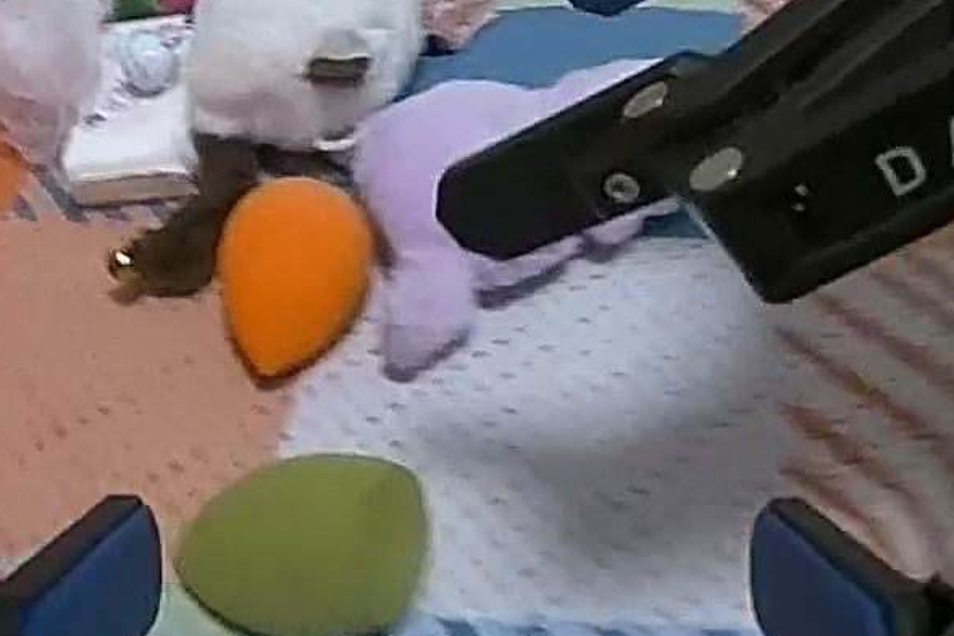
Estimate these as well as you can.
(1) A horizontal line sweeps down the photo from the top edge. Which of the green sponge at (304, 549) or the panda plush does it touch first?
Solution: the panda plush
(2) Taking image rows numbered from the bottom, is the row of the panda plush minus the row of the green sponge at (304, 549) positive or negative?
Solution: positive
